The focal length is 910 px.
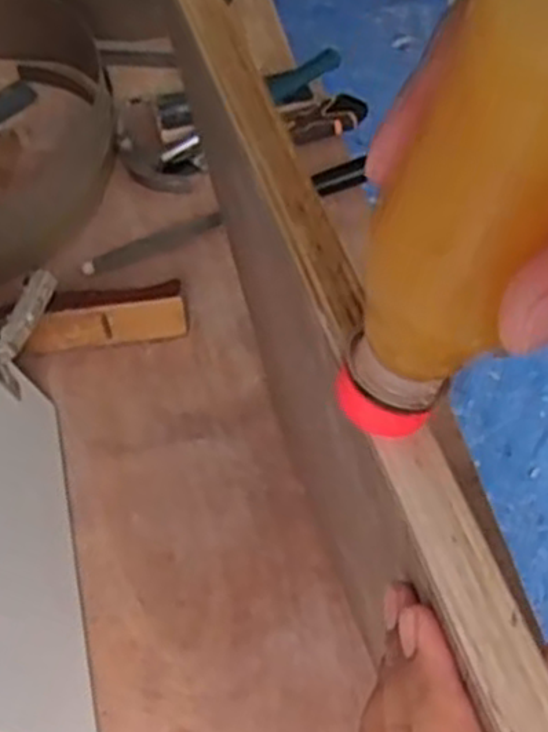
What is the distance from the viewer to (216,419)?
83.0 centimetres

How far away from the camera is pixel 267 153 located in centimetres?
34.7

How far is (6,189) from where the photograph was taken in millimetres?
1028

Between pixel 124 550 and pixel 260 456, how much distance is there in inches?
5.66

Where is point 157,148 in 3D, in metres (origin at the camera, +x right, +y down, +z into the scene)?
(-0.127, -0.228, 1.028)

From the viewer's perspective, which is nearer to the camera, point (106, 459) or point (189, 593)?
point (189, 593)

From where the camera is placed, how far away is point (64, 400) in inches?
33.16

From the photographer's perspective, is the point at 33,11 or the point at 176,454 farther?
the point at 33,11

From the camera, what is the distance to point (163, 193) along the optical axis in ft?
3.237

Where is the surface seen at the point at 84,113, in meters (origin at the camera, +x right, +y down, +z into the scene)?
(-0.217, -0.280, 1.088)

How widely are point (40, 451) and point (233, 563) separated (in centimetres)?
19.0

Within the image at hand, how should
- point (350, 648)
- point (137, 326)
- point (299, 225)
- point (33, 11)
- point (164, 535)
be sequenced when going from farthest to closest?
point (33, 11), point (137, 326), point (164, 535), point (350, 648), point (299, 225)

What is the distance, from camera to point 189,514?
2.532 feet

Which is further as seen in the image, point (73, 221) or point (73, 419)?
point (73, 221)

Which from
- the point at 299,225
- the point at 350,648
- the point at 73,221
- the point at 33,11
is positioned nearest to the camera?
the point at 299,225

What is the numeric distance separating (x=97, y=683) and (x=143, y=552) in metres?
0.120

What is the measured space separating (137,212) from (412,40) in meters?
1.336

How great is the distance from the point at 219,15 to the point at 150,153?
63.1 centimetres

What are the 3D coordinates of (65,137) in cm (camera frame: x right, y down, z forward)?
(-23.5, -25.0, 106.6)

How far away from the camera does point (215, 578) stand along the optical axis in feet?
2.416

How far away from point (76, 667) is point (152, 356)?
0.313m

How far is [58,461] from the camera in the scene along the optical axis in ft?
2.573

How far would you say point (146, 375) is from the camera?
2.812 feet
